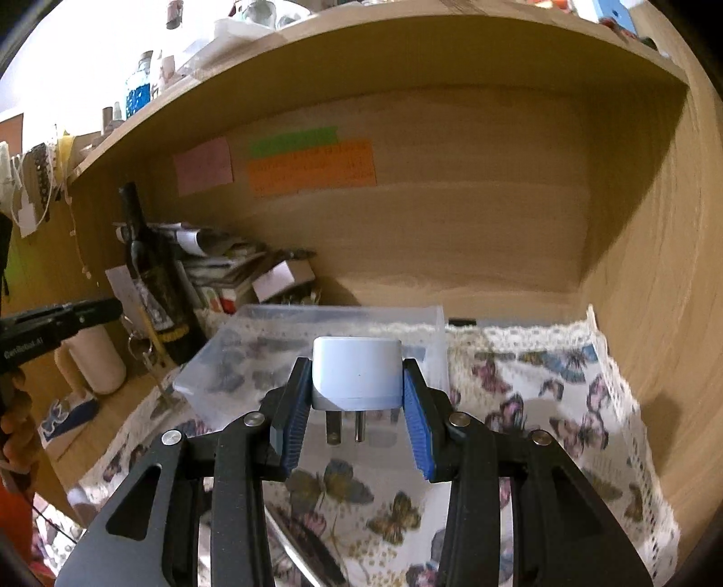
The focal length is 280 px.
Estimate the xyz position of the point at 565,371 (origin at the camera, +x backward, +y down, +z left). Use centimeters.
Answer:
(-26.2, 8.9, -26.0)

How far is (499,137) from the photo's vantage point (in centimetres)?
28.0

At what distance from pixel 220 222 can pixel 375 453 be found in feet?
1.474

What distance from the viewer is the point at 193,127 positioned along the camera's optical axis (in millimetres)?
265

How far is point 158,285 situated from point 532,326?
524mm

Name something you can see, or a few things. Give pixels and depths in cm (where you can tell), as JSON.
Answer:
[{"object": "shelf", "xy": [407, 59]}, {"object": "white plug adapter", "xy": [356, 374], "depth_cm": 10.3}, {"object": "clear plastic box", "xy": [253, 361]}, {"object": "butterfly cloth", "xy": [520, 407], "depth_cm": 24.2}]

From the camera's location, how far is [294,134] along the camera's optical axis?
1.147 ft

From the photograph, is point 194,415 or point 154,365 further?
point 154,365

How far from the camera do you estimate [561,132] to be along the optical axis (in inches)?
9.53

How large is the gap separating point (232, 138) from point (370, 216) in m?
0.266

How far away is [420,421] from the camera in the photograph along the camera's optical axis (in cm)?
7.7

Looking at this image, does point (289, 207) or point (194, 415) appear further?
point (289, 207)

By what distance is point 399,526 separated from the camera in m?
0.164

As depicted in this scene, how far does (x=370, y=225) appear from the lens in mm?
394

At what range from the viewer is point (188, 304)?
0.379 m

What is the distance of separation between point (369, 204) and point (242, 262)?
19.9 centimetres

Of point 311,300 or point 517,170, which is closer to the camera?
point 517,170

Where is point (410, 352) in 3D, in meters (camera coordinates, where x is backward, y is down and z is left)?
(-0.348, 0.069, -0.071)
